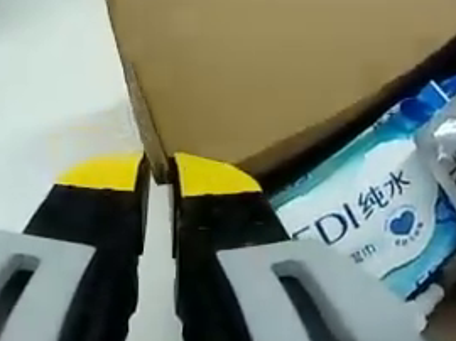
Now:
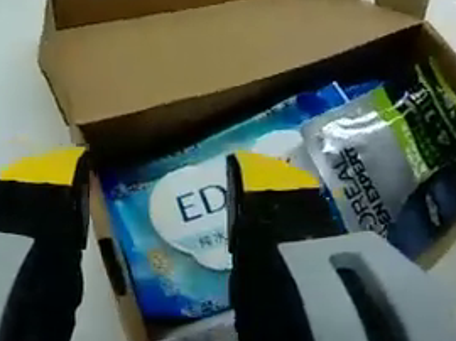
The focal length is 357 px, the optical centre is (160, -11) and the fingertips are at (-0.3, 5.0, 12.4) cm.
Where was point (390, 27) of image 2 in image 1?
out of view
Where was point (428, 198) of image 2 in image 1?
out of view
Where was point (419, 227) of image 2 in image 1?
out of view
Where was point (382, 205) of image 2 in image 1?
out of view
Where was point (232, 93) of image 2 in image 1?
[341, 116]
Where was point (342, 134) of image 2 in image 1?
[450, 136]
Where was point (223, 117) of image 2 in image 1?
[330, 141]
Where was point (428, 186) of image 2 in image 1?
out of view
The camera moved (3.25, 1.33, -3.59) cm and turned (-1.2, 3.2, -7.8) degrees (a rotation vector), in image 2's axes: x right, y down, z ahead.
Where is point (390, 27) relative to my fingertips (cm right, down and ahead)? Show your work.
In image 1: out of view, so can't triangulate
Depth by eye ≈ 24.3 cm
Right of the camera ≈ 18.5 cm
Down from the camera ≈ 3.1 cm
From the fingertips = (right, down, depth) - fingertips = (18.5, 3.1, 24.3) - (-0.3, 5.0, 12.4) = (18.8, -1.9, 11.9) cm
Between the fingers? no
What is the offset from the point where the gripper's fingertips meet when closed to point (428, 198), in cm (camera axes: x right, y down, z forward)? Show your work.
In image 1: out of view, so can't triangulate
Depth by eye ≈ 14.7 cm
Right of the camera ≈ 16.8 cm
Down from the camera ≈ 13.2 cm
From the fingertips = (right, down, depth) - fingertips = (16.8, 13.2, 14.7) - (-0.3, 5.0, 12.4) = (17.1, 8.2, 2.3) cm
Between the fingers? no
